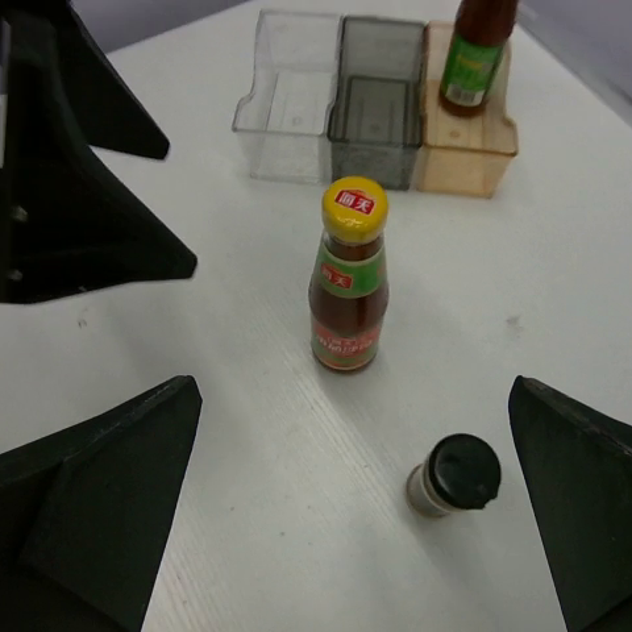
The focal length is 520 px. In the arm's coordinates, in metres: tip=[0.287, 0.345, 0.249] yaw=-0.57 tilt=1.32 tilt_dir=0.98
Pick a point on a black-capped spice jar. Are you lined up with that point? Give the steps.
Black-capped spice jar: pixel (454, 475)
Spot straight below the gripper: (336, 496)
Error right in the image ~ 0.062 m
Error up in the image ~ -0.001 m
Image right, in the arm's axes = (cos(yaw), sin(yaw)) = (cos(-0.57), sin(-0.57)) = (0.842, -0.540)
Image up, in the arm's axes = (-sin(yaw), cos(yaw)) = (0.540, 0.842)
Move = error right * image right + error up * image up = 0.062 * (0.842, -0.540) + (-0.001) * (0.540, 0.842) = (0.052, -0.034) m
Goal = tip + move = (0.287, 0.345) + (0.052, -0.034) = (0.339, 0.311) m
Length of the move = sqrt(0.052**2 + (-0.034)**2) = 0.062 m
Lined up (within 0.02 m)? 0.062 >= 0.02, so no
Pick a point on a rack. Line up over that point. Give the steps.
Rack: pixel (369, 117)
Spot straight below the gripper: (336, 496)
Error right in the image ~ 0.028 m
Error up in the image ~ 0.365 m
Image right, in the arm's axes = (cos(yaw), sin(yaw)) = (cos(-0.57), sin(-0.57)) = (0.842, -0.540)
Image up, in the arm's axes = (-sin(yaw), cos(yaw)) = (0.540, 0.842)
Move = error right * image right + error up * image up = 0.028 * (0.842, -0.540) + 0.365 * (0.540, 0.842) = (0.221, 0.292) m
Goal = tip + move = (0.287, 0.345) + (0.221, 0.292) = (0.508, 0.637) m
Length of the move = sqrt(0.221**2 + 0.292**2) = 0.366 m
Lined up to begin with (within 0.02 m)? 0.366 >= 0.02, so no
